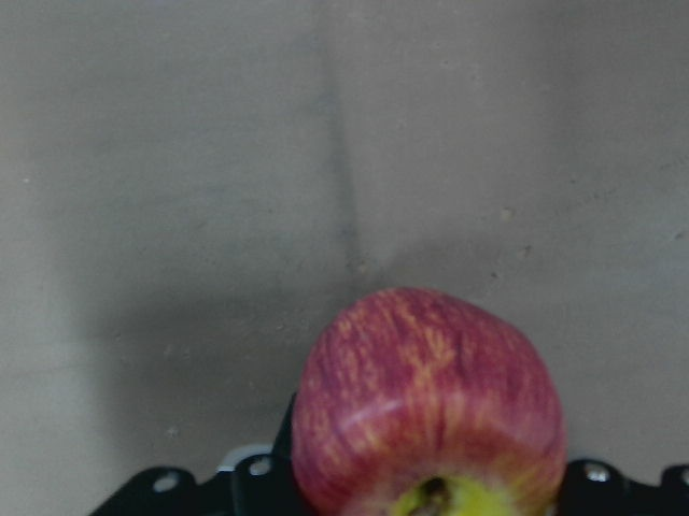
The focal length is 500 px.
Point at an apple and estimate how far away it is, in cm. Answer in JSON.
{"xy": [426, 414], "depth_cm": 9.7}
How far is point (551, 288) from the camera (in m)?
0.162
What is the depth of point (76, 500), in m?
0.182
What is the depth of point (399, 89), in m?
0.150
